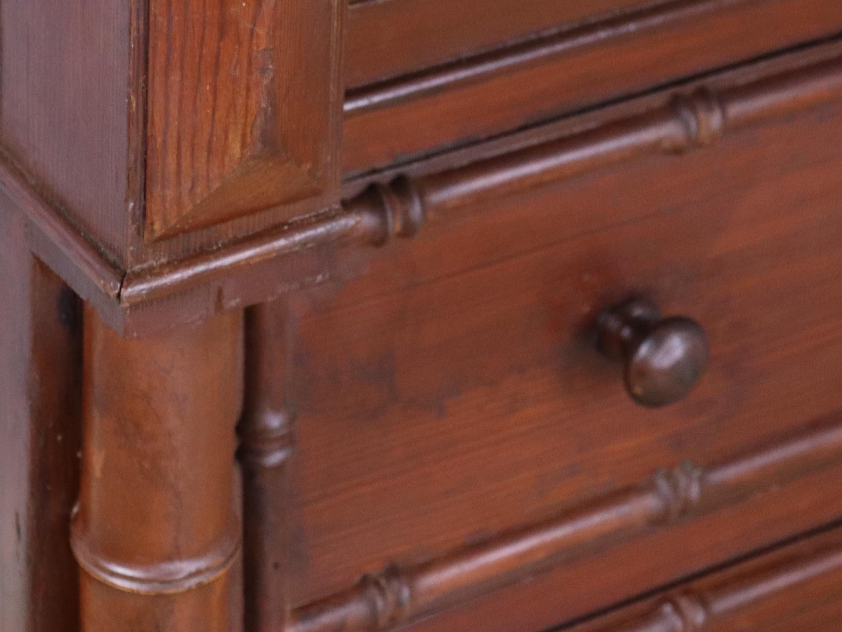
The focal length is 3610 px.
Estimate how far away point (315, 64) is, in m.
1.019
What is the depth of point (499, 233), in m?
1.169
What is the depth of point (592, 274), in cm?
119.3
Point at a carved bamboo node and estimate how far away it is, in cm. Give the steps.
Location: (153, 571)
Edge pixels: (74, 560), (233, 569)
Size in pixels = √((233 − 74)² + (569 − 560)²) = 159 px
True size ≈ 4.8 cm
Depth = focal length × true size ÷ size in pixels = 3610 × 4.8 ÷ 159 = 109.0 cm
